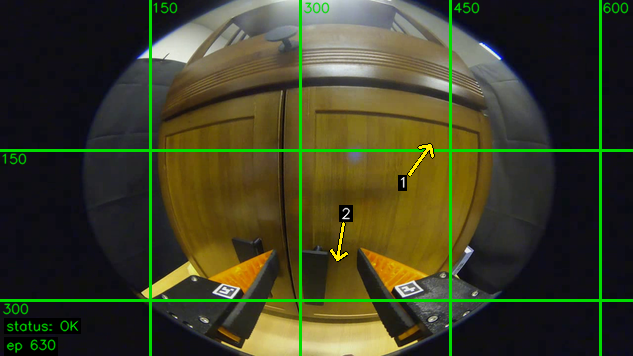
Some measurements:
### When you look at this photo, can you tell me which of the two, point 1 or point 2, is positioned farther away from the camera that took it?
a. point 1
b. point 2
b

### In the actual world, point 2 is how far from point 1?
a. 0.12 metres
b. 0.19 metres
b

